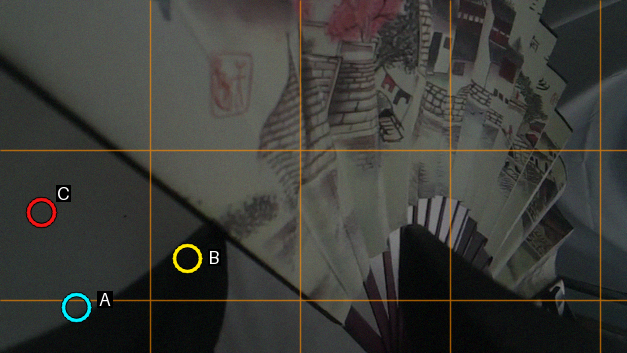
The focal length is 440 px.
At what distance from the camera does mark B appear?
9.5 cm

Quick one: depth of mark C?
20.3 cm

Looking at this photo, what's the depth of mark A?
22.6 cm

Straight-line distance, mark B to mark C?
14.5 cm

